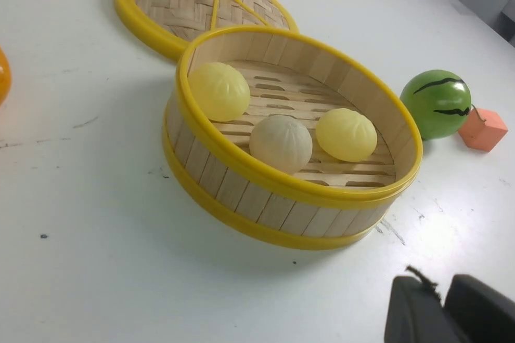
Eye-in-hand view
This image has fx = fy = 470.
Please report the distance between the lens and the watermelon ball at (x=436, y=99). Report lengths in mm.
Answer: 508mm or so.
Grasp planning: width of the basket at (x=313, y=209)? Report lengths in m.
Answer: Something like 0.193m.
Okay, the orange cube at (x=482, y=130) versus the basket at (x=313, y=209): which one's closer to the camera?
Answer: That would be the basket.
